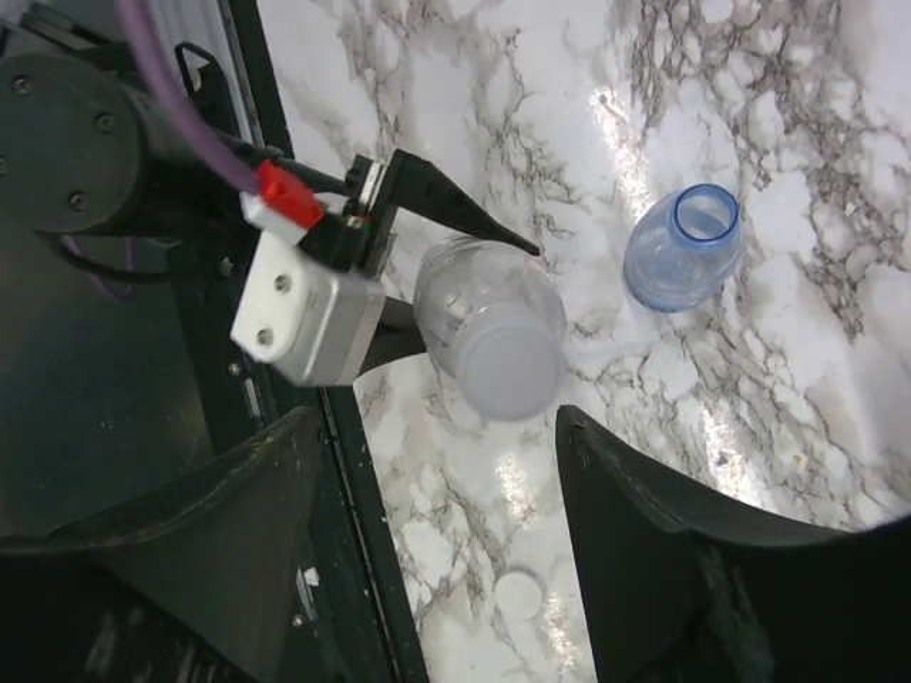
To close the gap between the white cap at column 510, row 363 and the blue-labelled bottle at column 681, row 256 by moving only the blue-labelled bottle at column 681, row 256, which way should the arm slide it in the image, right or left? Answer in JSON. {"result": "left"}
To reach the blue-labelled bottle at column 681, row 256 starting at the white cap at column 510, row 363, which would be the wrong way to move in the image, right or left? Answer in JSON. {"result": "left"}
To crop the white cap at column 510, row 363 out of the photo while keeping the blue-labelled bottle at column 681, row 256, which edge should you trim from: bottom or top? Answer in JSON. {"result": "bottom"}
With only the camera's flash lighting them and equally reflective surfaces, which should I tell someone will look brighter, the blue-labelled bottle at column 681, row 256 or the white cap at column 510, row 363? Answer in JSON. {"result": "the white cap"}
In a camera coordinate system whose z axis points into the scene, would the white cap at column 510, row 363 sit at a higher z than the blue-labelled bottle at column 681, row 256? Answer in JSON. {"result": "no"}
